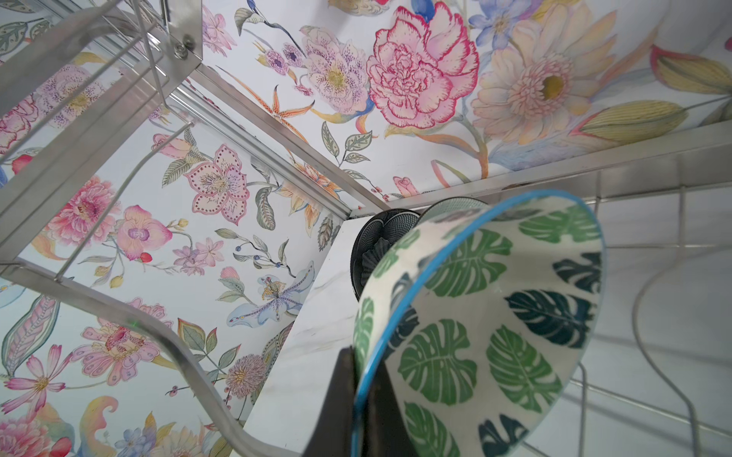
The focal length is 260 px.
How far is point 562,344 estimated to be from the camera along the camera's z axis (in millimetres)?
122

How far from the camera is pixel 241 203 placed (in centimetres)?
63.8

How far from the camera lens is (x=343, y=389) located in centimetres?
7.2

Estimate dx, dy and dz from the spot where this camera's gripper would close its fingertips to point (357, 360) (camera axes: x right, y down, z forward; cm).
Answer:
(0.1, -0.9, -1.5)

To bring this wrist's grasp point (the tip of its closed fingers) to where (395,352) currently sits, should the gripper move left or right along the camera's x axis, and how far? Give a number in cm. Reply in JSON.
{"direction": "right", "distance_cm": 2.1}

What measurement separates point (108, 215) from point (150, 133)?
0.182 m

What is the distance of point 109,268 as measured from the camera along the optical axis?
512 mm

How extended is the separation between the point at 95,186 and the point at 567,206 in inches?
28.85

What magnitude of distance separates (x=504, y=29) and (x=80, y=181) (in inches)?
14.19

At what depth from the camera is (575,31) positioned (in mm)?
208

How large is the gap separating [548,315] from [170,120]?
732 millimetres

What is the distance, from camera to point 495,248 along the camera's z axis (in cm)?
13.0

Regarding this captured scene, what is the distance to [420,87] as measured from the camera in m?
0.317

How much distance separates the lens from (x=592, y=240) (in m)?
0.101

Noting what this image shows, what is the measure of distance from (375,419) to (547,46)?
0.973 feet

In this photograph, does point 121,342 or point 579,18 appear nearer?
point 579,18

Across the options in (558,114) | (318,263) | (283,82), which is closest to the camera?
(558,114)

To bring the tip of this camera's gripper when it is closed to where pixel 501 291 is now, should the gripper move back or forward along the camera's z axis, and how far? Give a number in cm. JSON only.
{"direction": "forward", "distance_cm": 4.5}

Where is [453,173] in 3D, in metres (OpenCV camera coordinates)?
(0.156, -0.065, 0.412)

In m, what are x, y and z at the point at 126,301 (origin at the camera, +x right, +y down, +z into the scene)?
(-0.470, 0.163, 0.521)

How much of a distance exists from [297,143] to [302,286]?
0.500 meters

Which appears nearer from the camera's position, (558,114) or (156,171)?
(558,114)

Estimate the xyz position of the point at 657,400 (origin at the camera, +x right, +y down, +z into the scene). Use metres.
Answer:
(0.171, 0.098, 0.145)

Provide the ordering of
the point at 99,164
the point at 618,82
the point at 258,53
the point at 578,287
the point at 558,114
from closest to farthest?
the point at 578,287 → the point at 99,164 → the point at 618,82 → the point at 558,114 → the point at 258,53

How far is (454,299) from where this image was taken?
14.3 cm

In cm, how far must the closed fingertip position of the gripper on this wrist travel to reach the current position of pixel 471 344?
8.2

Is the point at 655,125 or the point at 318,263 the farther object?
the point at 318,263
